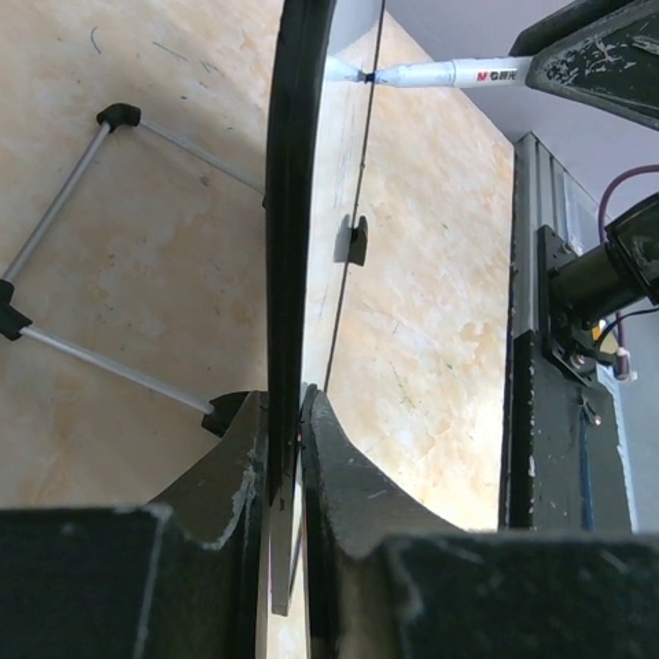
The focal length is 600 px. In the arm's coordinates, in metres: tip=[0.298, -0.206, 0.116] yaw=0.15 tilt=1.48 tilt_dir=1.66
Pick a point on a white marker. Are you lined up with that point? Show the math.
White marker: at (500, 72)
Spot straight below the gripper: (132, 515)
Gap right in the picture ≈ 0.060 m
Gap up in the picture ≈ 0.128 m
Picture right, in the arm's axes = (cos(yaw), sin(yaw)) = (cos(0.15), sin(0.15)) = (0.989, 0.149)
Picture up, in the arm's axes = (-sin(yaw), cos(yaw)) = (-0.149, 0.989)
Move = gap right × picture right + gap up × picture up = 0.060 × (0.989, 0.149) + 0.128 × (-0.149, 0.989) = (0.040, 0.136) m
Goal = tip + move = (0.298, -0.206) + (0.040, 0.136) = (0.338, -0.070) m
Length of the move = √(0.040² + 0.136²) = 0.142 m
Lined up (within 0.02 m)? 0.142 ≥ 0.02, so no
